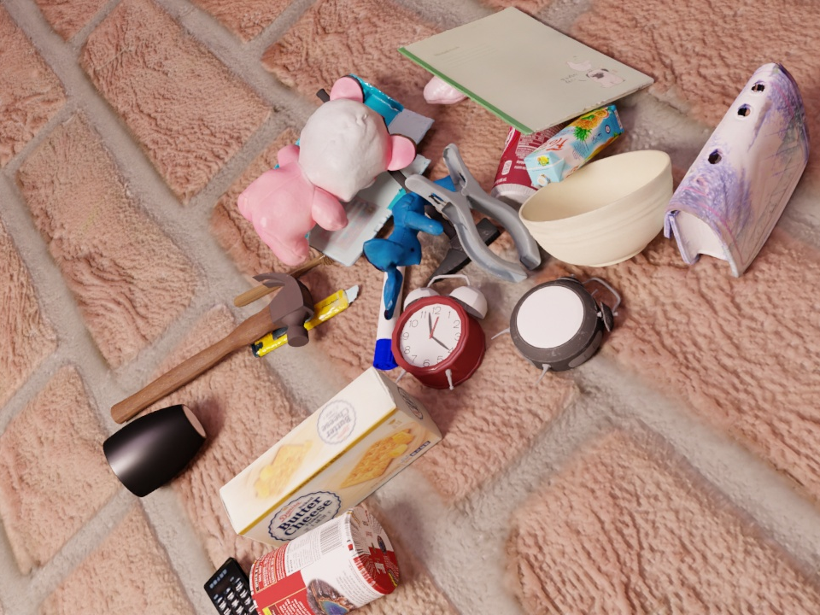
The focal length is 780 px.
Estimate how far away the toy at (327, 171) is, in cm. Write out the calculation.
Endpoints: (258, 236), (384, 114)
Physical size ~ 20.7 cm
Apparent size = sqrt((384 - 258)**2 + (236 - 114)**2) = 175 px
Depth = focal length * physical size / apparent size = 780 * 20.7 / 175 = 92.3 cm
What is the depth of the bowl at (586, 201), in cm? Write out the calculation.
Endpoints: (529, 232), (671, 160)
Physical size ~ 15.7 cm
Apparent size = sqrt((671 - 529)**2 + (232 - 160)**2) = 159 px
Depth = focal length * physical size / apparent size = 780 * 15.7 / 159 = 77.0 cm
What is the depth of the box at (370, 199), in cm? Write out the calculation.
Endpoints: (387, 94), (344, 266)
Physical size ~ 22.7 cm
Apparent size = sqrt((387 - 344)**2 + (266 - 94)**2) = 177 px
Depth = focal length * physical size / apparent size = 780 * 22.7 / 177 = 100.0 cm
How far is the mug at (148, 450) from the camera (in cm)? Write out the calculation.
Endpoints: (115, 475), (198, 419)
Physical size ~ 12.2 cm
Apparent size = sqrt((198 - 115)**2 + (475 - 419)**2) = 100 px
Depth = focal length * physical size / apparent size = 780 * 12.2 / 100 = 95.2 cm
